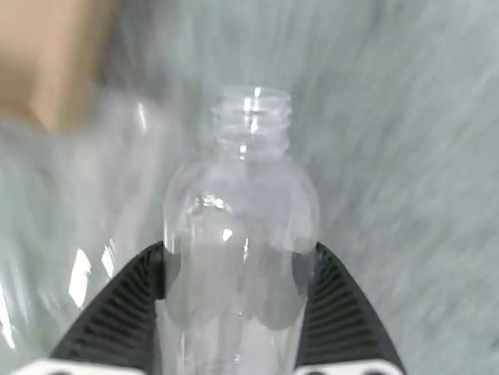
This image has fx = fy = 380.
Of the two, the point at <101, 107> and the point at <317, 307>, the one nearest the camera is the point at <317, 307>.
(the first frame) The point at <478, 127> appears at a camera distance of 24.5 cm.
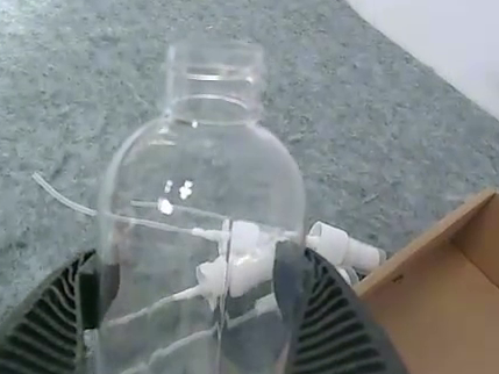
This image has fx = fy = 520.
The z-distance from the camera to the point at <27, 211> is 26.7 cm.
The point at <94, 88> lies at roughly 32.7 cm from the camera.
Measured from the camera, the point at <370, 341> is 9.4 cm away.
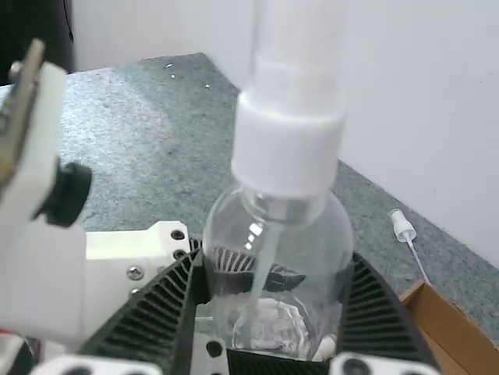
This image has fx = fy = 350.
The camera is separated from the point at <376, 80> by 48.2 cm.
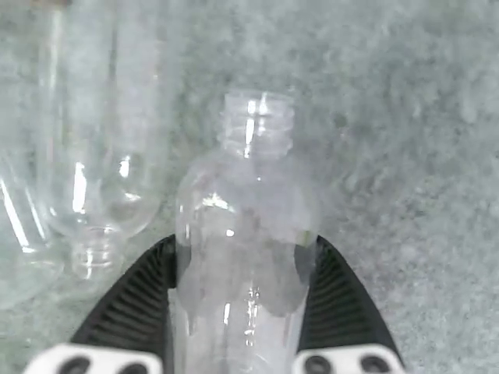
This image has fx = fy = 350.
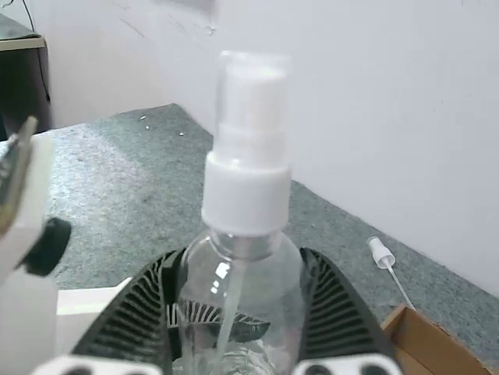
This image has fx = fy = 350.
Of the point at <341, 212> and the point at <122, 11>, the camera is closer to the point at <341, 212>.
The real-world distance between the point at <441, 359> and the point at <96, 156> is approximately 52.8 cm.
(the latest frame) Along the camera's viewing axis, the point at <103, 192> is 49.0 cm out.
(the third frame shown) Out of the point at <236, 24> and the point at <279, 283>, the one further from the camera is the point at <236, 24>.
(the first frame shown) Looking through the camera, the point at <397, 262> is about 24.1 cm away.
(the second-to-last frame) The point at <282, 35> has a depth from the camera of 14.4 cm.
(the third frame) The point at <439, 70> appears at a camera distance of 42.3 cm.
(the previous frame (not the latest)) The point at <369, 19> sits 14.6 cm from the camera.
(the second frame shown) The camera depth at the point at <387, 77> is 44.1 cm.
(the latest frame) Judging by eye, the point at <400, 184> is 49.4 cm from the camera.
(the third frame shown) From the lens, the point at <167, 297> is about 9.7 cm away.
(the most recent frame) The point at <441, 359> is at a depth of 35.5 cm.
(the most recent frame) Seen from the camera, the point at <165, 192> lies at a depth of 50.0 cm.
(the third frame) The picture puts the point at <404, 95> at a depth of 46.3 cm.
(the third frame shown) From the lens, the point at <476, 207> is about 45.5 cm away.
